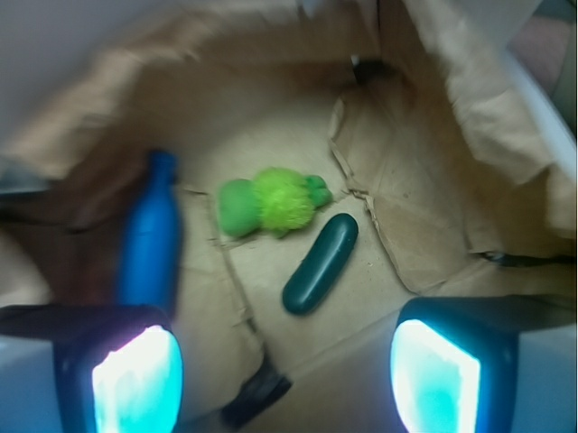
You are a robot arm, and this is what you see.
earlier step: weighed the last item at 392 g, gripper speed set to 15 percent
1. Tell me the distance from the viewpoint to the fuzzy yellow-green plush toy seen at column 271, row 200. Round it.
The depth is 18cm.
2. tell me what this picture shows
a gripper with glowing fingertips is reaching toward a blue bottle, a fuzzy green toy and a dark green pickle-shaped object lying on brown paper.
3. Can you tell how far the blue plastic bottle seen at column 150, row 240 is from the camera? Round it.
Depth: 19cm.
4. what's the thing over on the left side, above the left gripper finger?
a blue bottle
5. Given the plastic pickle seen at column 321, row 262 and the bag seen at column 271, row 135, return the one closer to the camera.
The closer one is the plastic pickle.
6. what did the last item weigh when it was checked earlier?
it weighed 392 g.
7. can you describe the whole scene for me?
the camera is looking down at creased brown paper, like the inside of a paper bag, with a few objects lying on it. there's a blue bottle on the left, a fuzzy green toy in the middle and a smooth dark green pickle-shaped thing just below it. two gripper fingers with glowing bluish-white tips stick in from the bottom corners.
